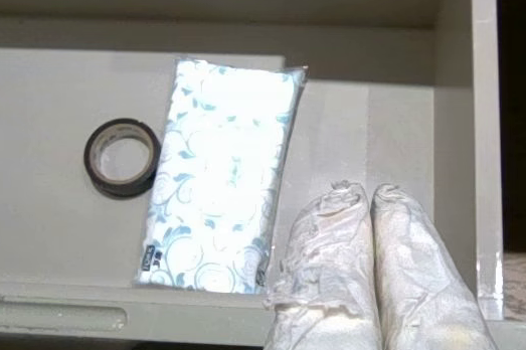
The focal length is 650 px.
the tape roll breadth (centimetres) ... 6
